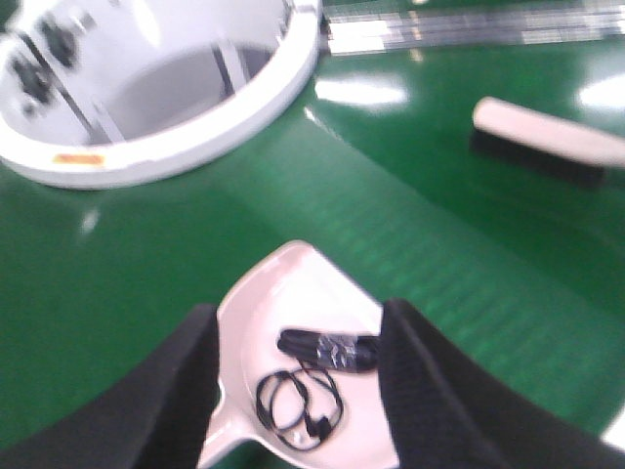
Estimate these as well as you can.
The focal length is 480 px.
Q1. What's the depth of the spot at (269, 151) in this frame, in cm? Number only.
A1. 63.5

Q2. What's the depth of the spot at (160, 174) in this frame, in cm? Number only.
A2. 62.8

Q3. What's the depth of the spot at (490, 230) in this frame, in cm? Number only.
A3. 50.5

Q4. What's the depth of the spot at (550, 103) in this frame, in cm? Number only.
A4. 60.1

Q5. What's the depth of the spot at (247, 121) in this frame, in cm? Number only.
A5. 64.0

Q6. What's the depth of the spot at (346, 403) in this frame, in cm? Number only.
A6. 42.3

